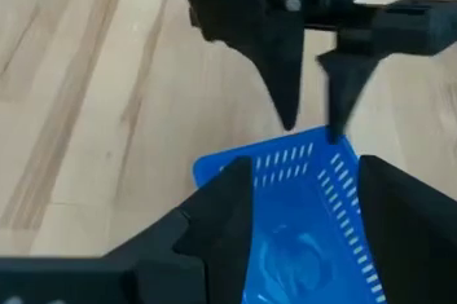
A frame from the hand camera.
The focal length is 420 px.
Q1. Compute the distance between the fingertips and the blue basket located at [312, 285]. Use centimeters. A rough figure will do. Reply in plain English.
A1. About 22 cm.

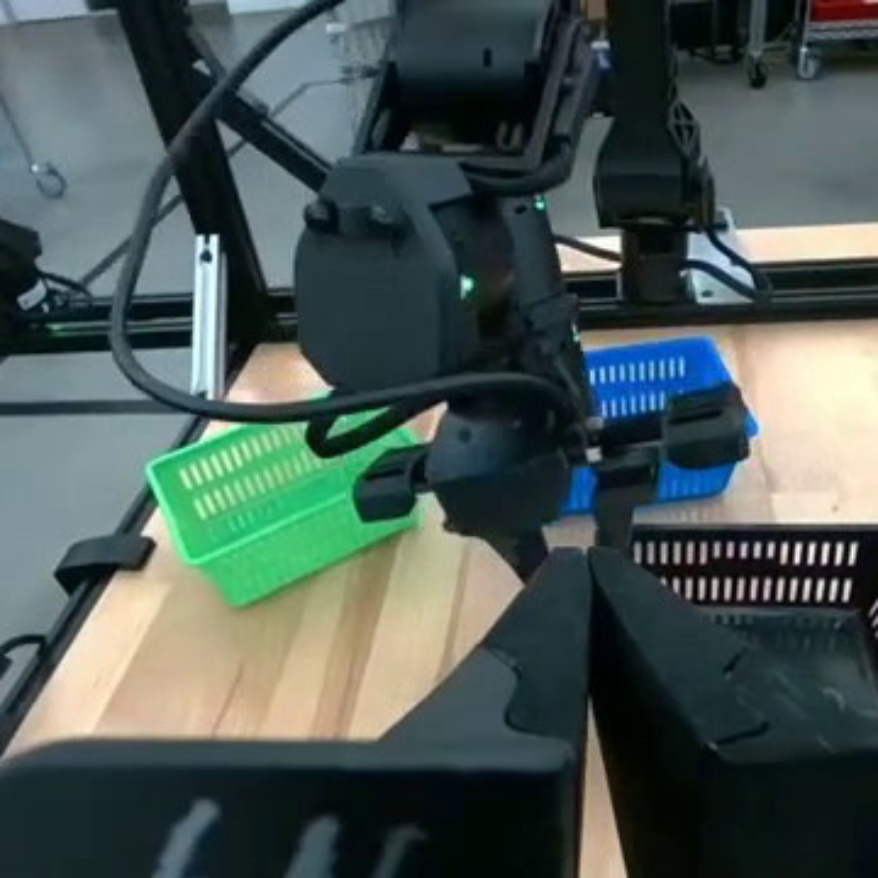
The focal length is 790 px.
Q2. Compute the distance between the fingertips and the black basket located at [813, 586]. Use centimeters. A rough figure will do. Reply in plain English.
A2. About 35 cm.

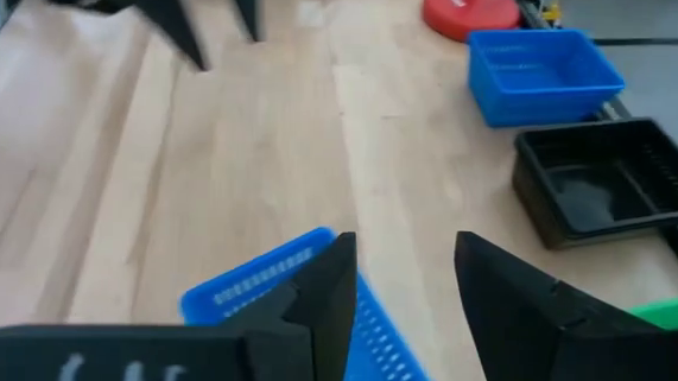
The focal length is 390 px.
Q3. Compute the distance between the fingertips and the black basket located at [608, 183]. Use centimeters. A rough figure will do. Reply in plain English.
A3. About 38 cm.

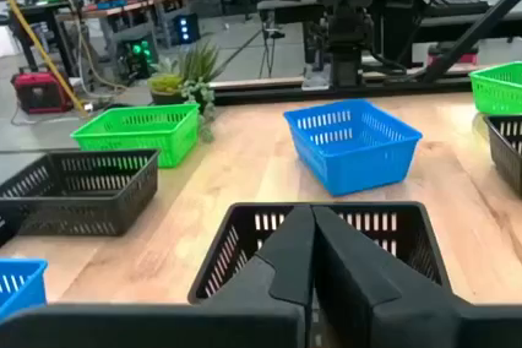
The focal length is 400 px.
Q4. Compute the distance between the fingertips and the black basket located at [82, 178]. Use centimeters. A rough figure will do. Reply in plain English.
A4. About 44 cm.

